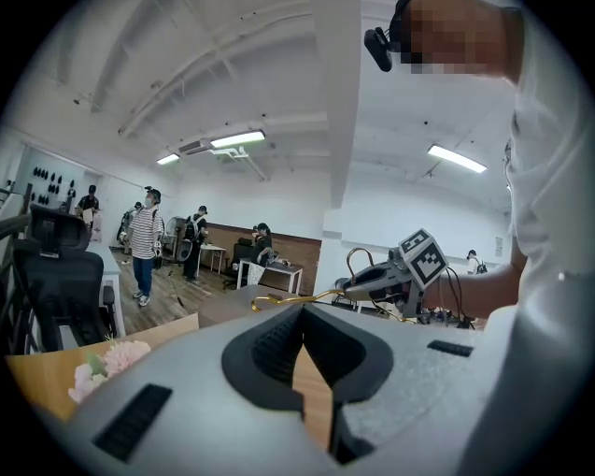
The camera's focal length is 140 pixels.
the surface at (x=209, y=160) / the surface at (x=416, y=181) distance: 5.35 m
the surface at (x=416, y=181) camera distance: 2.58 m
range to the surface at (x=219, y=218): 3.73 m
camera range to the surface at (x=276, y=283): 3.20 m
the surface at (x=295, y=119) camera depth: 1.99 m
